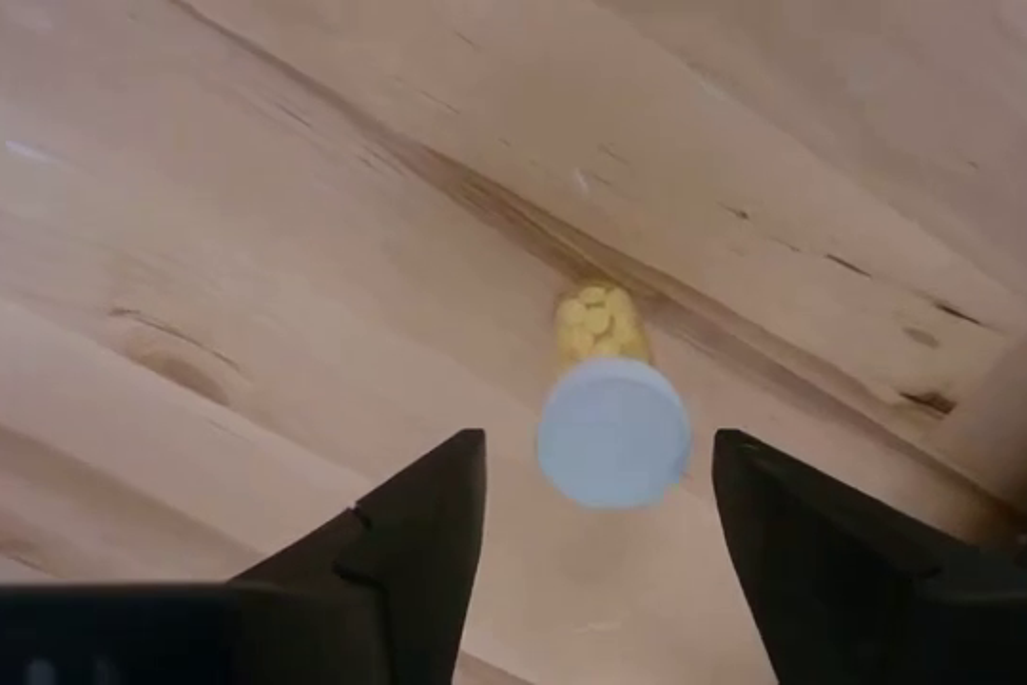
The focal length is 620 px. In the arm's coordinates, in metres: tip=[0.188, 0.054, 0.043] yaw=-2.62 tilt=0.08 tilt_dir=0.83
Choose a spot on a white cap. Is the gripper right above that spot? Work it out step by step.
White cap: pixel (615, 419)
Spot straight below the gripper: (605, 453)
Offset right in the image ≈ 0.001 m
Offset up in the image ≈ 0.010 m
Image right, in the arm's axes = (cos(yaw), sin(yaw)) = (cos(-2.62), sin(-2.62)) = (-0.867, -0.498)
Image up, in the arm's axes = (-sin(yaw), cos(yaw)) = (0.498, -0.867)
Move = offset right * image right + offset up * image up = 0.001 * (-0.867, -0.498) + 0.010 * (0.498, -0.867) = (0.004, -0.009) m
New position = tip + move = (0.188, 0.054) + (0.004, -0.009) = (0.192, 0.045) m
Distance to move = sqrt(0.004^2 + (-0.009)^2) = 0.010 m
Lined up (within 0.02 m)? 0.010 < 0.02, so yes
